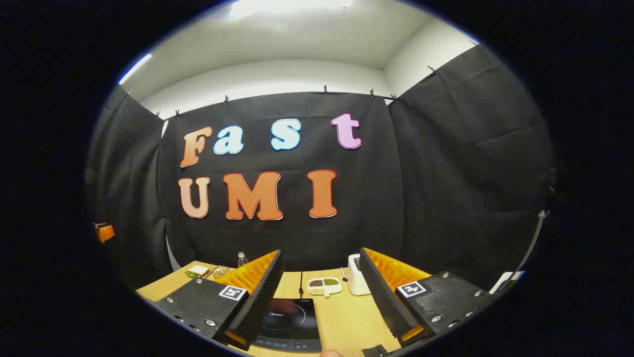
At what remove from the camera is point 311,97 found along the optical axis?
1071 mm

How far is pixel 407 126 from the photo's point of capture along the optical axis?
100.1 cm

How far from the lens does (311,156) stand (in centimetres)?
100.1

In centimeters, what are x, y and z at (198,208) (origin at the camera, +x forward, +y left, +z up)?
(88.2, 84.4, -20.7)

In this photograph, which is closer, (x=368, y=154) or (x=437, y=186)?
(x=437, y=186)

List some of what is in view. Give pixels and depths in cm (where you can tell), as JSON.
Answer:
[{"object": "table", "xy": [347, 317]}, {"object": "wall", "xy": [445, 188], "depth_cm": 69.3}]

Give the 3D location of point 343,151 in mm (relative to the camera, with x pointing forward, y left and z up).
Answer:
(1031, -175, 231)

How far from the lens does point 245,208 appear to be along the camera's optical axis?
3.015 ft

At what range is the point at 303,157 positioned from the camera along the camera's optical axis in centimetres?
99.4

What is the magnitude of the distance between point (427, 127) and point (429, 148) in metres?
0.165

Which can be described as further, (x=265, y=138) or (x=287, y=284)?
(x=265, y=138)

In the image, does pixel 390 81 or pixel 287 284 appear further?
pixel 390 81

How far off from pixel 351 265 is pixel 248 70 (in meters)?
2.108

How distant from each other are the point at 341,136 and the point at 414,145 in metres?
0.534

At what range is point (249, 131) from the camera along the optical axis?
97.3 centimetres

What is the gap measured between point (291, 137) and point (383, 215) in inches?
33.74

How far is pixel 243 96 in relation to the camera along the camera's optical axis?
1.041 m

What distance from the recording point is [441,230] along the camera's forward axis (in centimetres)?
67.2
